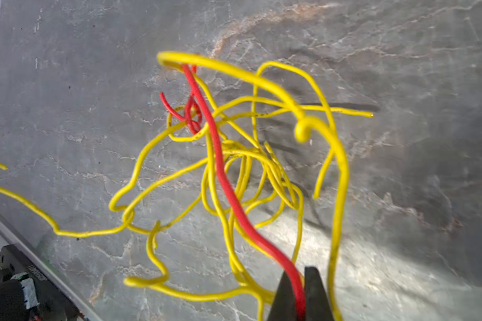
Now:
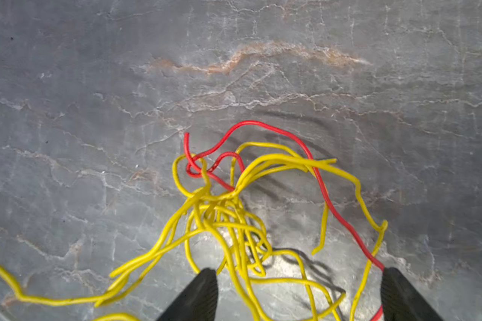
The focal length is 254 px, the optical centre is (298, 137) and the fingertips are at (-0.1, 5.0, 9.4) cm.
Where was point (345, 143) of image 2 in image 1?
[328, 96]
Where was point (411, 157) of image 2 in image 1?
[402, 91]
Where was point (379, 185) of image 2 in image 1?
[371, 131]
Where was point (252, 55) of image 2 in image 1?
[232, 37]
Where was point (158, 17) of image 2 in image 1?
[157, 32]
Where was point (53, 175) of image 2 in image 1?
[106, 188]
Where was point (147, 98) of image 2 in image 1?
[158, 105]
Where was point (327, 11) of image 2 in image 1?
out of view
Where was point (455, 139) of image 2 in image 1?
[450, 55]
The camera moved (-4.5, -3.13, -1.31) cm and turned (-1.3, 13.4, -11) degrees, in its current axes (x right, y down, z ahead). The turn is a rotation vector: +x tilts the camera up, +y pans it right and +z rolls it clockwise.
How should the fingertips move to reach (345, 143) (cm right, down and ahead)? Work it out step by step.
Match in image 1: (328, 96)
Lens distortion: small
With the camera's turn undone = (328, 96) rotated by (1.3, -13.4, 11) degrees = (277, 91)
Disparity in x = 277 - 345 = -68 px
Pixels from centre = 277 - 298 = -21 px
Depth = (focal length * move right - pixels from centre * move ahead) / disparity = (254 * (-4.5) - (-21) * (-1.31)) / (-68) = (-1143 - 27.51) / (-68) = -1170.51 / (-68) = 17.2 cm
Right of the camera = (x - centre x) * depth / focal length = (345 - 298) * 17.2 / 254 = 3.2 cm
Down from the camera = (y - centre y) * depth / focal length = (143 - 137) * 17.2 / 254 = 0.4 cm
From the fingertips = (right, down, depth) - fingertips = (3.2, 0.4, 17.2) - (-0.1, 5.0, 9.4) = (3.3, -4.6, 7.8) cm
Is that point where the fingertips would close? no
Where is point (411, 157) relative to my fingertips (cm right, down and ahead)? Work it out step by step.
Match in image 1: (402, 91)
Lens distortion: small
With the camera's turn undone = (402, 91) rotated by (1.3, -13.4, 11) degrees = (345, 102)
Disparity in x = 345 - 411 = -66 px
Pixels from centre = 345 - 298 = 47 px
Depth = (focal length * move right - pixels from centre * move ahead) / disparity = (254 * (-4.5) - 47 * (-1.31)) / (-66) = (-1143 - (-61.57)) / (-66) = -1081.43 / (-66) = 16.4 cm
Right of the camera = (x - centre x) * depth / focal length = (411 - 298) * 16.4 / 254 = 7.3 cm
Down from the camera = (y - centre y) * depth / focal length = (157 - 137) * 16.4 / 254 = 1.3 cm
From the fingertips = (right, down, depth) - fingertips = (7.3, 1.3, 16.4) - (-0.1, 5.0, 9.4) = (7.4, -3.7, 7.0) cm
Is that point where the fingertips would close? no
